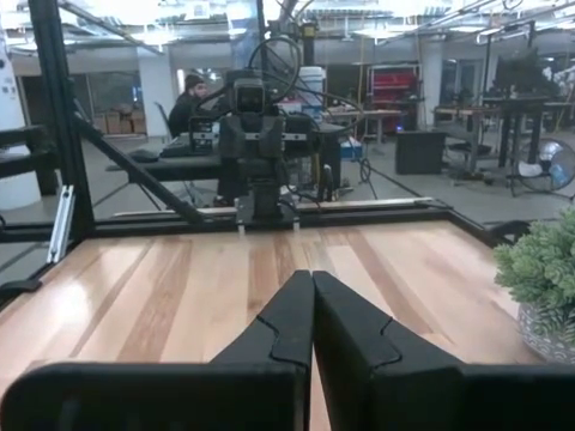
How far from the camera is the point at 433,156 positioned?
13.055ft

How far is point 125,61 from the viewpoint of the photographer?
367.0 cm

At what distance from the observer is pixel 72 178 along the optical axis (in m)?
0.70

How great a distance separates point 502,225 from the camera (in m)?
0.66

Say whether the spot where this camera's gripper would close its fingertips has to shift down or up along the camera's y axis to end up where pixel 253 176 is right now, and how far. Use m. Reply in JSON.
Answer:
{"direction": "up", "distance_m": 0.093}

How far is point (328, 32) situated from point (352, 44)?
254mm

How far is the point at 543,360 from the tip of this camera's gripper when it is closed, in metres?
0.38

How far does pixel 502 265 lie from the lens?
0.39 meters

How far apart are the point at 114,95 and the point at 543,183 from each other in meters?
4.28

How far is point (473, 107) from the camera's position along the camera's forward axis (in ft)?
12.61

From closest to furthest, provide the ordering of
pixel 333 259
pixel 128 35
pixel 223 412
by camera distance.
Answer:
pixel 223 412
pixel 333 259
pixel 128 35

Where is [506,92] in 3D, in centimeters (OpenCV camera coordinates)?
(213.8, -120.3, 387.2)

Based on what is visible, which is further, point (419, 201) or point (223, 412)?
point (419, 201)

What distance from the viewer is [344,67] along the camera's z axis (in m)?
3.73

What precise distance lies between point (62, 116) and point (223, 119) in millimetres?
328

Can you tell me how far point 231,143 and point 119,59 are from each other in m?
3.71

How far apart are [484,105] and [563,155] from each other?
0.86m

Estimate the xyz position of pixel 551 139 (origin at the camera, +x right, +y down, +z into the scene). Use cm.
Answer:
(260.7, -75.1, 391.3)

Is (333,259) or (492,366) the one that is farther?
(333,259)

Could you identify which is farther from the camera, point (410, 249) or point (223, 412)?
point (410, 249)

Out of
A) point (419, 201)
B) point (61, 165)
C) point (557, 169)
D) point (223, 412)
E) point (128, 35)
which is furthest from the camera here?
point (557, 169)

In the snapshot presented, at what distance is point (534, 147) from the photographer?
12.834ft

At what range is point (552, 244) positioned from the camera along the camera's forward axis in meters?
0.35

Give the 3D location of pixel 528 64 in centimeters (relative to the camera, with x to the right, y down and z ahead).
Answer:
(232.0, -145.9, 380.7)

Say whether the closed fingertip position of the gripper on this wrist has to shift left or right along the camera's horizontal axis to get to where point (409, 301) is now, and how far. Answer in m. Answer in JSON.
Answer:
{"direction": "right", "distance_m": 0.146}

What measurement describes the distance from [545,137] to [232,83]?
4252 mm

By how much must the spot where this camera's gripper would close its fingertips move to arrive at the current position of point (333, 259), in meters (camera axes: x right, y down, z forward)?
(0.066, 0.051, 0.517)
